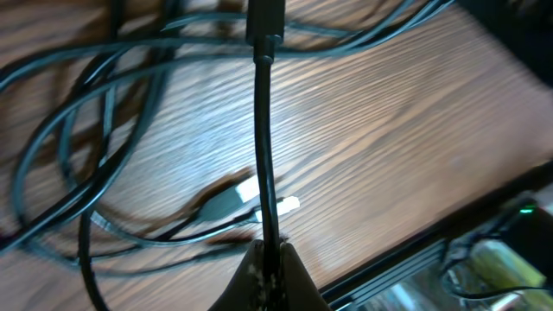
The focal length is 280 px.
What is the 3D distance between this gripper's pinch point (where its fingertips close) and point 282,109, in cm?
8.7

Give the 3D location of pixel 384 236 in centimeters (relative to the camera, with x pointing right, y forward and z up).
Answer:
(11.8, 30.8, -8.8)

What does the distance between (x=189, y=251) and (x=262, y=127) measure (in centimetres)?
15.0

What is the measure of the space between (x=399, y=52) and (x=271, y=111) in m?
0.085

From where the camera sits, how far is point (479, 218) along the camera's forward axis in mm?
339

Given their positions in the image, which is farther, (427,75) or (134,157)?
(427,75)

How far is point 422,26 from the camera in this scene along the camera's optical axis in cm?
16.1

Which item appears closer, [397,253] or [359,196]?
[359,196]

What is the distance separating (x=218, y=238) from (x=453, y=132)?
0.700 feet

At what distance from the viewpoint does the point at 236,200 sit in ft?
0.604

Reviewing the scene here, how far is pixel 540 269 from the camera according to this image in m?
0.293

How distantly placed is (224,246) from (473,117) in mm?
234

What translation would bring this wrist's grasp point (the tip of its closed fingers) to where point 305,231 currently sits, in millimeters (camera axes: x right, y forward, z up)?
(25, 146, -31)

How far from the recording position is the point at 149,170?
0.486 feet

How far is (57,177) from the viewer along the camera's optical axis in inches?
5.16

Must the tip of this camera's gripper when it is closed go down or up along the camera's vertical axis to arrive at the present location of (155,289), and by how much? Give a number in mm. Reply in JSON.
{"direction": "down", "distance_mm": 67}

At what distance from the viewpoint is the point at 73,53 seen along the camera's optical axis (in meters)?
0.105

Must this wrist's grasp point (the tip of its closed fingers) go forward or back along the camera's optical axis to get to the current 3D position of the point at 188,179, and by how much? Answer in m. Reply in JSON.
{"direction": "forward", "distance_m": 0.066}

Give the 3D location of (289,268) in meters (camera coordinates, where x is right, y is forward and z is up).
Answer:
(0.003, 0.072, -0.029)

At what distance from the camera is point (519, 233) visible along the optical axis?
1.047 feet

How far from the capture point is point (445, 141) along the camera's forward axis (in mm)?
244

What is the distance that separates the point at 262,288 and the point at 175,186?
10.6cm

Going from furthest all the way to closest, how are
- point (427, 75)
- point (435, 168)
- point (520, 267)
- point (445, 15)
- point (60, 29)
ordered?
point (520, 267), point (435, 168), point (427, 75), point (445, 15), point (60, 29)

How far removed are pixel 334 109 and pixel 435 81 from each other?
0.080 meters

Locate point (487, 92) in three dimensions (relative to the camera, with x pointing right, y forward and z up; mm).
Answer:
(171, 225, 52)

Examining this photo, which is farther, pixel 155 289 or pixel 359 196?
pixel 359 196

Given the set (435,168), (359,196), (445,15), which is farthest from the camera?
(435,168)
